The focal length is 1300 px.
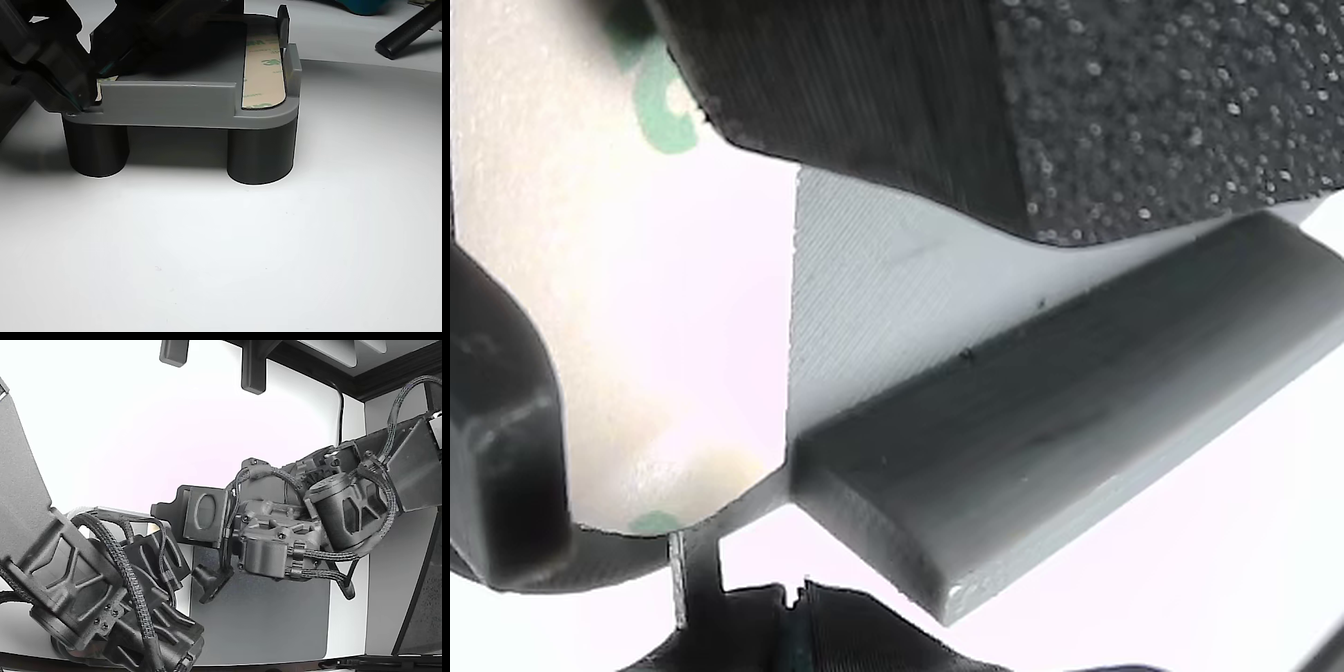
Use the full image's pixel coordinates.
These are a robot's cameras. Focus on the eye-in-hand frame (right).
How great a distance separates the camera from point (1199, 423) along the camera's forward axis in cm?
14.0

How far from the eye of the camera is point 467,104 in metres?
0.077

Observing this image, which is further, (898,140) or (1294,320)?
(1294,320)

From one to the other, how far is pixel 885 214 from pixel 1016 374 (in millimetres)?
29

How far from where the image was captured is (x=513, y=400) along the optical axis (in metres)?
0.065

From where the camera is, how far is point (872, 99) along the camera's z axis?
0.067 m

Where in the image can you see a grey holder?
(1079, 424)

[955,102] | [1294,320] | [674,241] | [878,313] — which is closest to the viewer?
[955,102]

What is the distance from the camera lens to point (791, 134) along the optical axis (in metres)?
0.074

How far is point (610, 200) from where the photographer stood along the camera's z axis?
90 millimetres

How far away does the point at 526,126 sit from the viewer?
81 millimetres

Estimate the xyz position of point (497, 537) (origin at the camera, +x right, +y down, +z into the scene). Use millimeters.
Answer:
(-22, 11, 68)

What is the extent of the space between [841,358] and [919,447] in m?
0.012

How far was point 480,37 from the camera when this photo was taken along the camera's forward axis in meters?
0.075

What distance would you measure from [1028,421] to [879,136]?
0.065m

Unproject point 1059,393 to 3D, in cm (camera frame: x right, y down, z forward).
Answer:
(1.7, 0.6, 13.5)

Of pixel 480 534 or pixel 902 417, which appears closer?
pixel 480 534
